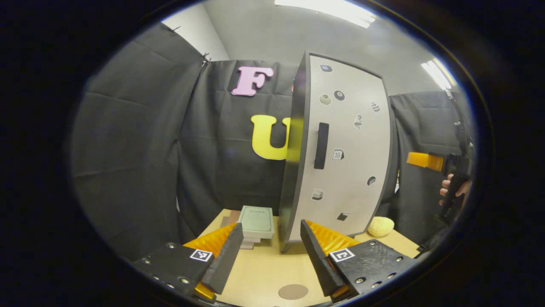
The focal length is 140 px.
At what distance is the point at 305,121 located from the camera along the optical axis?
39.1 centimetres

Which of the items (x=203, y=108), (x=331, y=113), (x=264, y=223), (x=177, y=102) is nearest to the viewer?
(x=331, y=113)

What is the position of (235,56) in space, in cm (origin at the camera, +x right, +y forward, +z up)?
(-69.9, 182.3, 212.9)

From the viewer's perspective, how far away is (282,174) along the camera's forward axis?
86.7 cm

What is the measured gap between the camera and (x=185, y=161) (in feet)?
2.530

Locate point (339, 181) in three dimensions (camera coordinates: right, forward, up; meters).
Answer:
(0.223, 0.402, -0.095)

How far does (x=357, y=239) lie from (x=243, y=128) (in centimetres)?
107.9

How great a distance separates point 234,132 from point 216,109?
0.777 ft

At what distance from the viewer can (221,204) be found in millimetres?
855

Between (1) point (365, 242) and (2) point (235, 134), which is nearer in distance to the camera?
(1) point (365, 242)

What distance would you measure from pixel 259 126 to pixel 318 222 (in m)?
0.710

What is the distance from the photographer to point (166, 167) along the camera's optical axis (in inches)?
25.01

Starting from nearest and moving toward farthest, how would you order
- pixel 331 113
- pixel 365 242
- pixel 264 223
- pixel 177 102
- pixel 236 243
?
pixel 365 242 < pixel 236 243 < pixel 331 113 < pixel 264 223 < pixel 177 102

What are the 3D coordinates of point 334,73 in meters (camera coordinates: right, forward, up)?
(0.230, 0.376, 0.343)

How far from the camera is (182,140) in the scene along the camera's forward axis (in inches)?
30.17

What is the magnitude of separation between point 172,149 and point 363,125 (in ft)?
3.278

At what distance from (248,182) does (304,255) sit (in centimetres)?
60.7

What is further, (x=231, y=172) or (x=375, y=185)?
(x=231, y=172)

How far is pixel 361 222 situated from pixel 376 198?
135mm

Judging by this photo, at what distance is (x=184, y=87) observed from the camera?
69.1 centimetres

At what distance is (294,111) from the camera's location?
1.866ft

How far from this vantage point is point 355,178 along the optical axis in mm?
402

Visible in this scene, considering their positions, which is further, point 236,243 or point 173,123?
point 173,123
